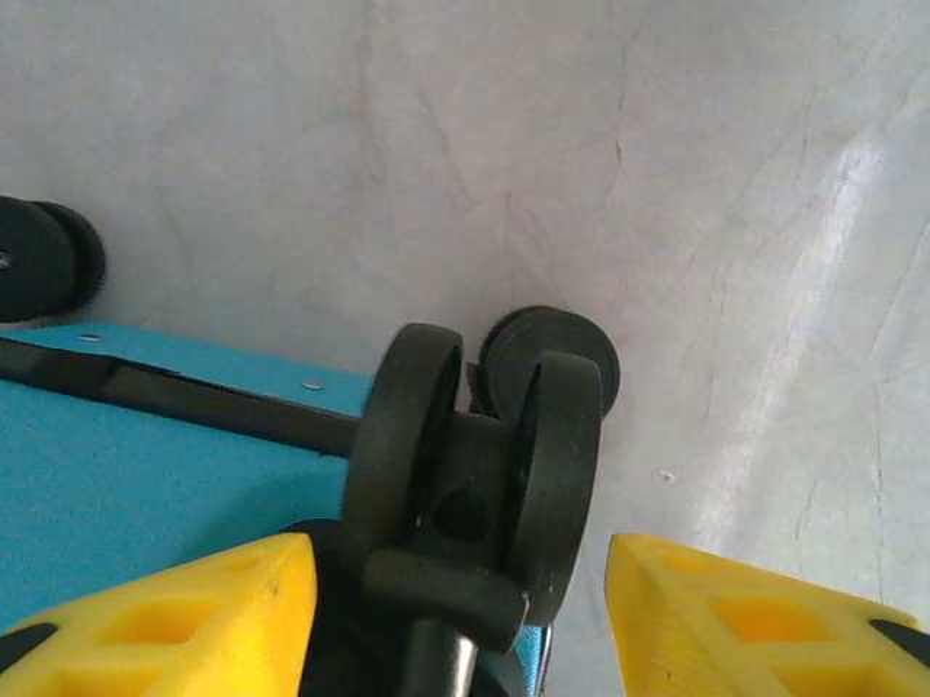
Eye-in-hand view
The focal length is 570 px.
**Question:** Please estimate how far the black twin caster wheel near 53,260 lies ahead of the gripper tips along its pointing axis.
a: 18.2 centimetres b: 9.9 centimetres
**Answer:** a

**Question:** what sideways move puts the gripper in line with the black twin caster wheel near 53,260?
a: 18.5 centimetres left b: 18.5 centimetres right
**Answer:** a

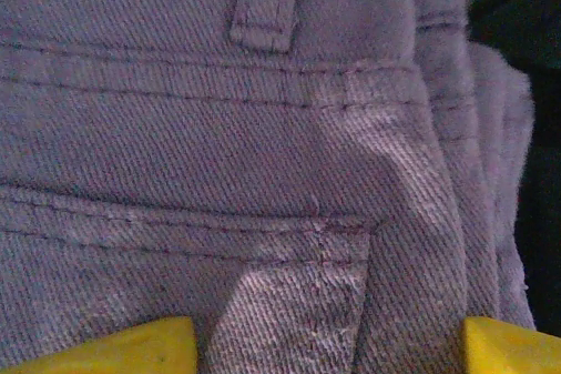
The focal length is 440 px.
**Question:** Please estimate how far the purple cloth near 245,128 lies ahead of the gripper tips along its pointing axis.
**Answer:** 2.3 centimetres

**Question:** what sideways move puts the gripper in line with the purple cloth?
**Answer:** 1.8 centimetres left

